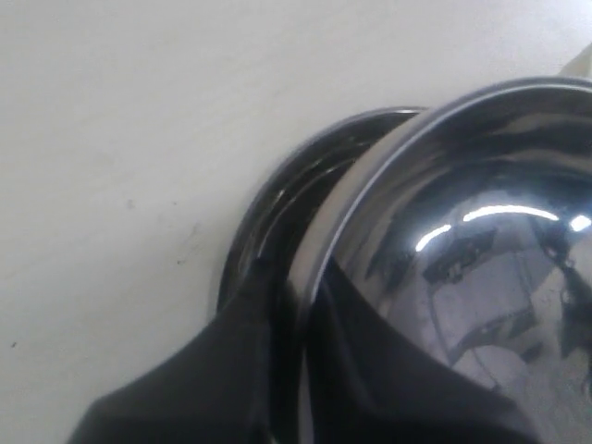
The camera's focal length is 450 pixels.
Determine the additional camera distance of the spot at (332, 22) over the spot at (189, 294). Report lengths in centimetres.
About 3.4cm
Need to know the nearer one: the spot at (430, 58) or the spot at (103, 58).
The spot at (103, 58)
i need the depth for the spot at (28, 302)
Report lengths in centimetres.
About 17.3cm
What depth does the camera see the spot at (305, 125) at? Report lengths in centimetres.
About 21.6cm
